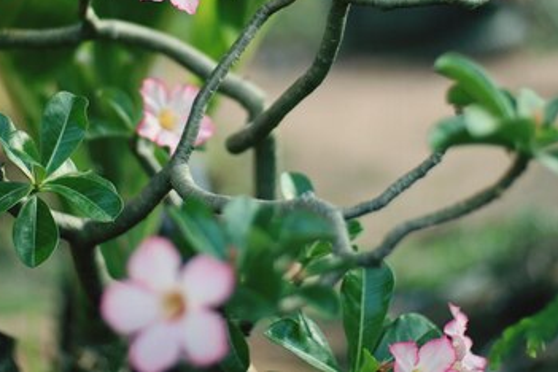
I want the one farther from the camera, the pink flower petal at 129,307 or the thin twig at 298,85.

The thin twig

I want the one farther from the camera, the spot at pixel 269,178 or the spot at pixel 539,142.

The spot at pixel 269,178

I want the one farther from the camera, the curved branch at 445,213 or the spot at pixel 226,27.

The spot at pixel 226,27

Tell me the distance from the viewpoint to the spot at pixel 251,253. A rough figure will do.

0.84 meters

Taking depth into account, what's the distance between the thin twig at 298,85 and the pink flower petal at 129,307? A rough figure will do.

0.26 meters

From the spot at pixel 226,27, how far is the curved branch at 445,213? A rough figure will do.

0.47 meters

